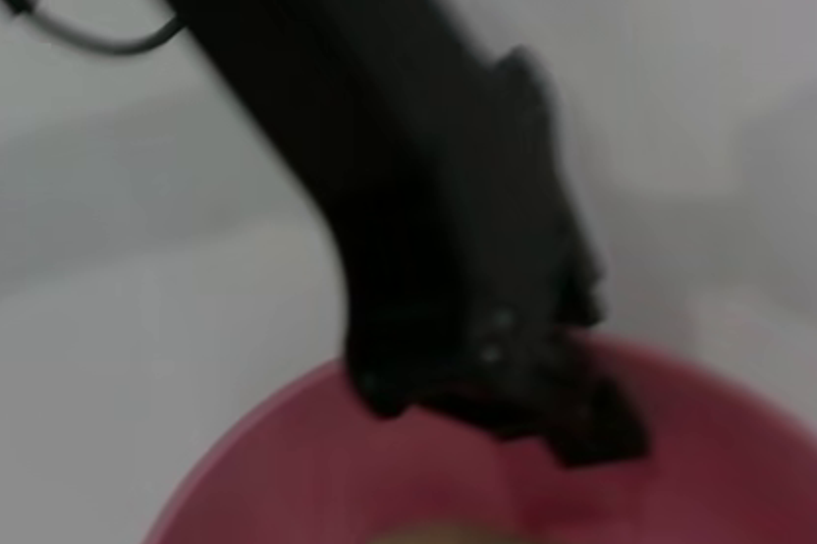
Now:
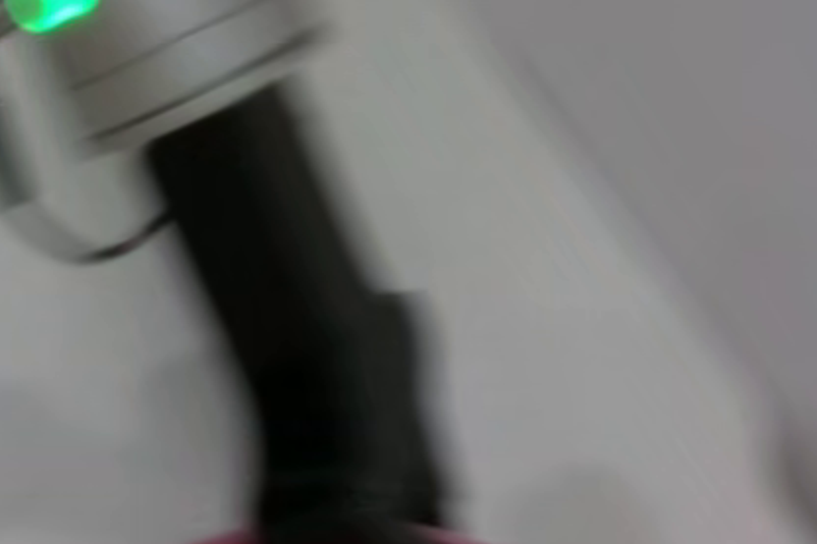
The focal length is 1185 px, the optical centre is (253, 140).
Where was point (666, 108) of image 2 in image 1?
out of view
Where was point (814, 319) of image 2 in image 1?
out of view
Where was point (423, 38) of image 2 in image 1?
out of view
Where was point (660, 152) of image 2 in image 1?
out of view
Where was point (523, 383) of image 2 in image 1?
out of view
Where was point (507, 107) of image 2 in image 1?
out of view
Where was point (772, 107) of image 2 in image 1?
out of view
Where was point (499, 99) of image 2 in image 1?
out of view
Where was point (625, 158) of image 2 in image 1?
out of view
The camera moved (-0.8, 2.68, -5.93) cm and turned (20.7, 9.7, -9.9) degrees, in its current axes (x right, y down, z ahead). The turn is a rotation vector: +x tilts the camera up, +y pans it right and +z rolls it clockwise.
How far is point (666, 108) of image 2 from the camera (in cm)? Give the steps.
Match in image 1: out of view, so can't triangulate
Depth by eye ≈ 53.8 cm
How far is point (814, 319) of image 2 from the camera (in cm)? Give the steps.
Match in image 1: out of view, so can't triangulate
Depth by eye ≈ 46.4 cm
